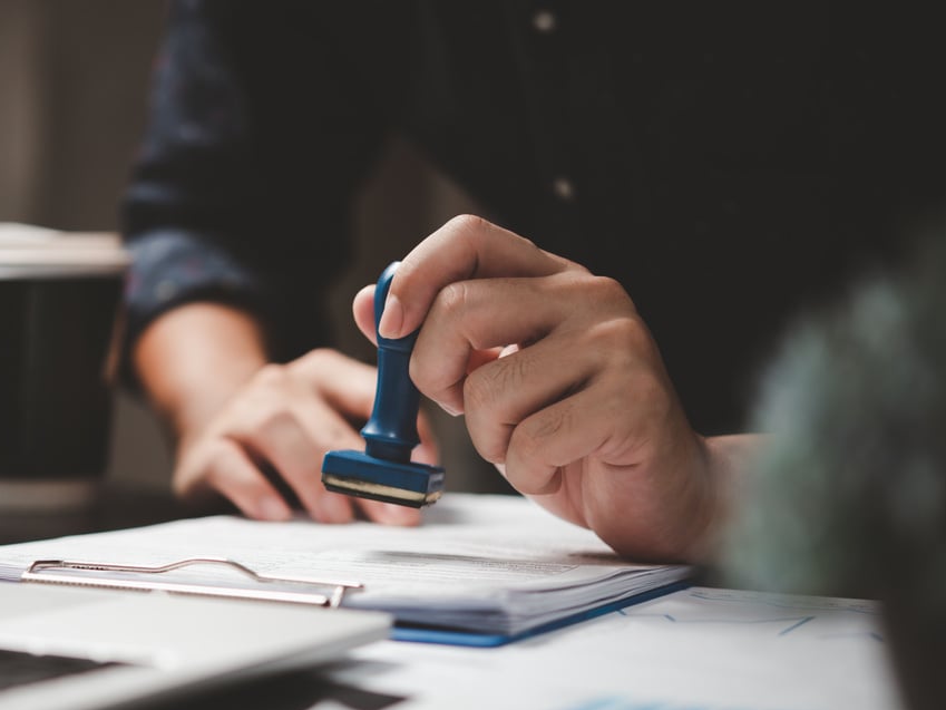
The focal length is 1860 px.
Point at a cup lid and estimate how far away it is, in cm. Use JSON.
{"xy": [25, 252], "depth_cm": 84.4}
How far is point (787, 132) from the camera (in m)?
0.888
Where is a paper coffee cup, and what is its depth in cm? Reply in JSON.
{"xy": [31, 358], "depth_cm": 85.0}
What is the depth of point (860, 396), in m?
0.381
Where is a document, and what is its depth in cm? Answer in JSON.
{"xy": [377, 564], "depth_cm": 64.2}
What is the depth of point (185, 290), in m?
0.991
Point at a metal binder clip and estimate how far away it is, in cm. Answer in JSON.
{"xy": [188, 586], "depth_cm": 59.2}
